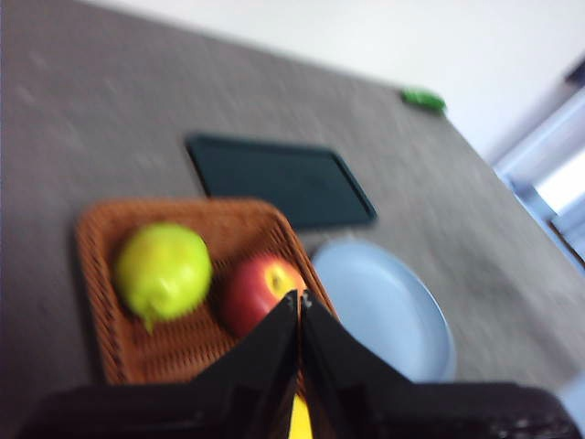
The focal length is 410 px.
- Suppose a grasp at the current spot misses the green pear-like fruit at (163, 270). Seen from the camera, which side of the empty grasp is the green pear-like fruit at (163, 270) on, right or left?
A. left B. right
- A
- If each half of the frame held a separate inventory, which half's inventory, left or right, would contain the green pear-like fruit at (163, 270)?
A. right B. left
- B
